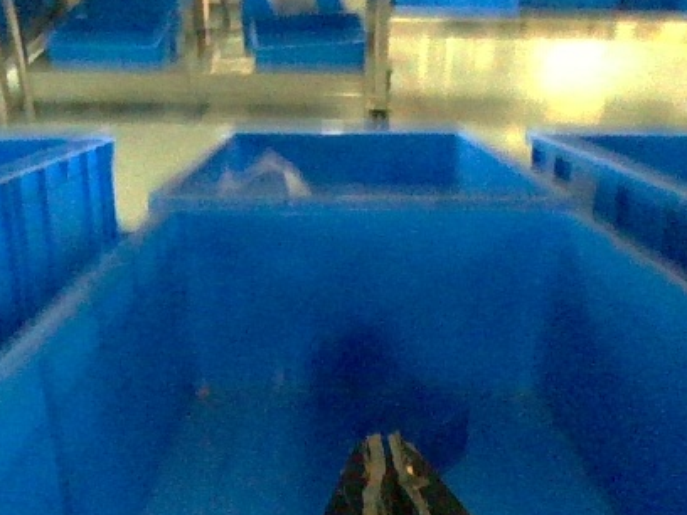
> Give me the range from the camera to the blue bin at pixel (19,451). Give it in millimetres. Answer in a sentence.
The distance between the lens and the blue bin at pixel (19,451) is 255 millimetres.
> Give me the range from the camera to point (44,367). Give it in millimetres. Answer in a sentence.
The distance between the lens and point (44,367) is 280 millimetres.
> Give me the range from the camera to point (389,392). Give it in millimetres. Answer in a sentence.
The distance between the lens and point (389,392) is 553 millimetres.
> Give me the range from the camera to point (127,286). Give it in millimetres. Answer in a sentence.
The distance between the lens and point (127,286) is 395 millimetres.
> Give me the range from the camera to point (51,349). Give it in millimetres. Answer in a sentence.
The distance between the lens and point (51,349) is 287 millimetres.
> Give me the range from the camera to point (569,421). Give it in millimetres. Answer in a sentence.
The distance between the lens and point (569,421) is 480 millimetres.
